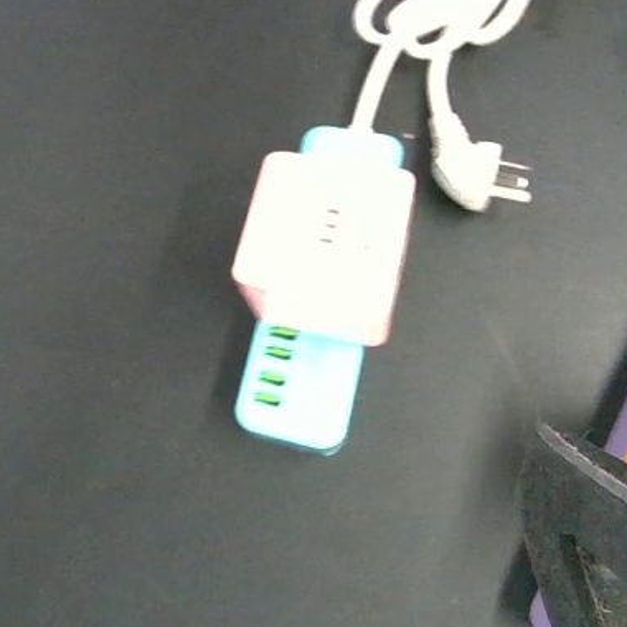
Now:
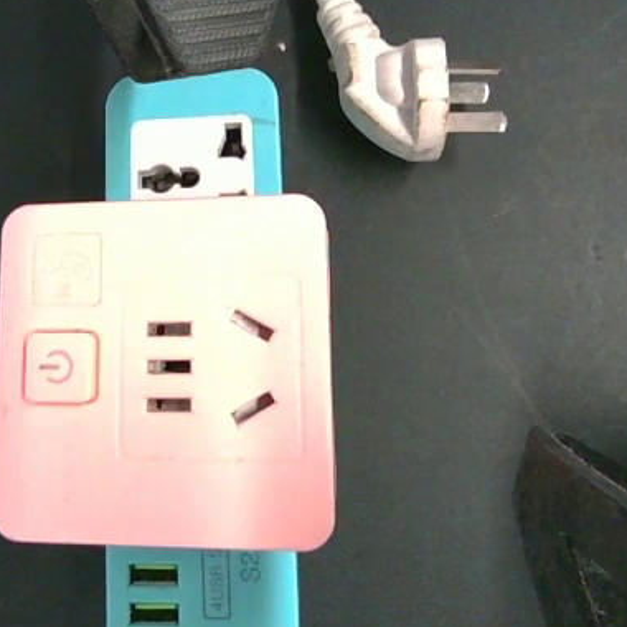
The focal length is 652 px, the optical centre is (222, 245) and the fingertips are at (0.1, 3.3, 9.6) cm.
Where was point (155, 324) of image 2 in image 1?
[326, 208]
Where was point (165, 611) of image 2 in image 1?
[277, 381]
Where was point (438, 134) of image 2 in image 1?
[483, 193]
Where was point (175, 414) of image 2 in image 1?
[324, 243]
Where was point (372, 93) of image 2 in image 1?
[451, 164]
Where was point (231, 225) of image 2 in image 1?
[369, 173]
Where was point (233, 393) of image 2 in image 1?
[351, 243]
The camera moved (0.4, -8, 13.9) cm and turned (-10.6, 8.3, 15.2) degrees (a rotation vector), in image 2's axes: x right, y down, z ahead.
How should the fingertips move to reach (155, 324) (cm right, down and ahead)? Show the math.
In image 1: (326, 208)
Lens distortion: small
Corrected for the turn = (326, 208) rotated by (10.6, -8.3, -15.2) degrees = (203, 72)
Disparity in y = 72 − 324 = -252 px
Pixels from centre = 72 − 245 = -173 px
Depth = (focal length × move down − pixels from centre × move ahead) / disparity = (652 × (-8) − (-173) × 13.9) / (-252) = (-5216 − (-2404.7)) / (-252) = -2811.3 / (-252) = 11.2 cm
Right of the camera = (x − centre x) × depth / focal length = (155 − 222) × 11.2 / 652 = -1.2 cm
Down from the camera = (y − centre y) × depth / focal length = (324 − 245) × 11.2 / 652 = 1.4 cm
Offset = (right, down, depth) − fingertips = (-1.2, 1.4, 11.2) − (0.1, 3.3, 9.6) = (-1.3, -1.9, 1.6) cm
Between the fingers? no
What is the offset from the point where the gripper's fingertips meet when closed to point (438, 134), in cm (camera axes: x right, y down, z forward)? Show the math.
In image 1: (483, 193)
Lens distortion: small
Corrected for the turn = (483, 193) rotated by (10.6, -8.3, -15.2) degrees = (350, 20)
Disparity in y = 20 − 134 = -114 px
Pixels from centre = 20 − 245 = -225 px
Depth = (focal length × move down − pixels from centre × move ahead) / disparity = (652 × (-8) − (-225) × 13.9) / (-114) = (-5216 − (-3127.5)) / (-114) = -2088.5 / (-114) = 18.3 cm
Right of the camera = (x − centre x) × depth / focal length = (438 − 222) × 18.3 / 652 = 6.1 cm
Down from the camera = (y − centre y) × depth / focal length = (134 − 245) × 18.3 / 652 = -3.1 cm
Offset = (right, down, depth) − fingertips = (6.1, -3.1, 18.3) − (0.1, 3.3, 9.6) = (6.0, -6.4, 8.7) cm
Between the fingers? no
